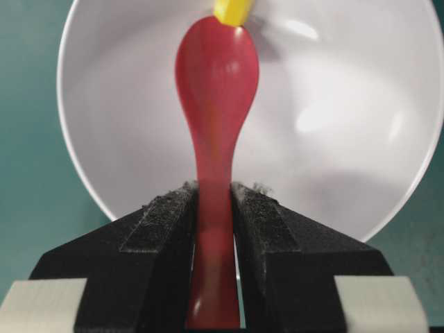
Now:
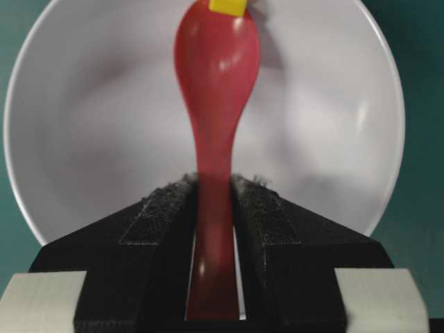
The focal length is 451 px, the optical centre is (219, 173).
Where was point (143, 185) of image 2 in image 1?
hidden
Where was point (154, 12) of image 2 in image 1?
out of view
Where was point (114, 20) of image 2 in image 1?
out of view
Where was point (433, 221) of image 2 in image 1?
out of view
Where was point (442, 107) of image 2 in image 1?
out of view
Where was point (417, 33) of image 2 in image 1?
out of view
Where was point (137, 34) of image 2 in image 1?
out of view
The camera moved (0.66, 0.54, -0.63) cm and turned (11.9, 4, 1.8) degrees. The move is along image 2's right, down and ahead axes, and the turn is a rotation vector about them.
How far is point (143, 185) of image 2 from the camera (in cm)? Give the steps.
In image 1: hidden, so can't triangulate
Depth ≈ 23.3 cm
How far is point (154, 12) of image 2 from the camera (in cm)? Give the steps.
In image 1: out of view, so can't triangulate
Depth ≈ 18.7 cm
